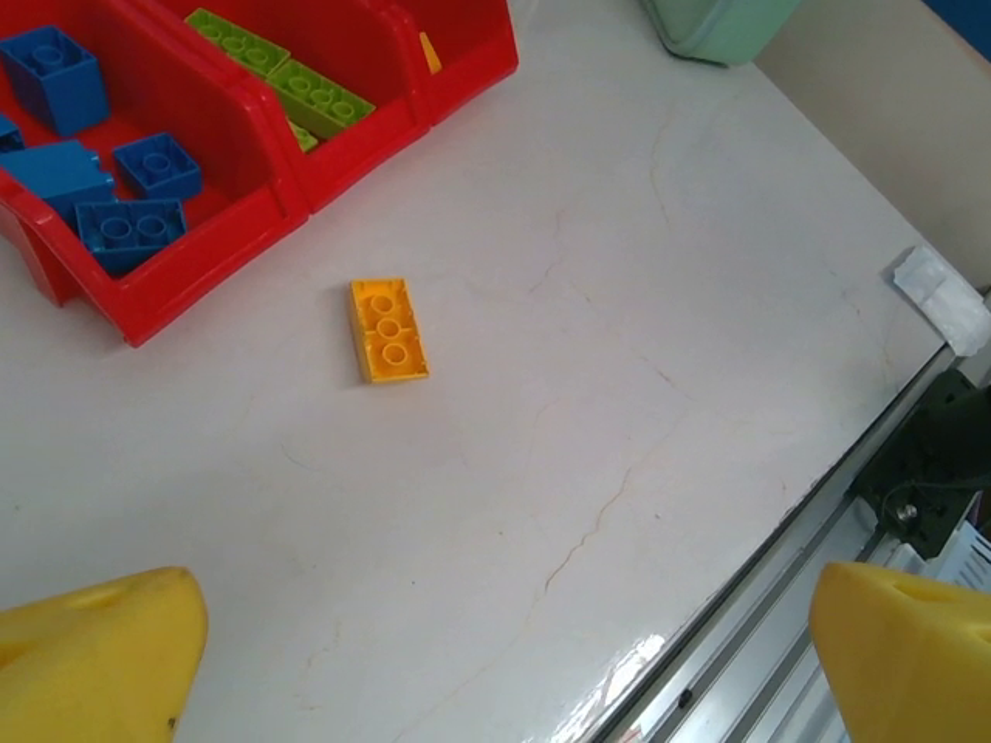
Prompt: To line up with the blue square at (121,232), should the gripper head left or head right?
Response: left

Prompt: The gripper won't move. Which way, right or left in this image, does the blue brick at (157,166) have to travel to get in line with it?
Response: right

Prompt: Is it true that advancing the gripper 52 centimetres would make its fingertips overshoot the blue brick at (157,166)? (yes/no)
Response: yes

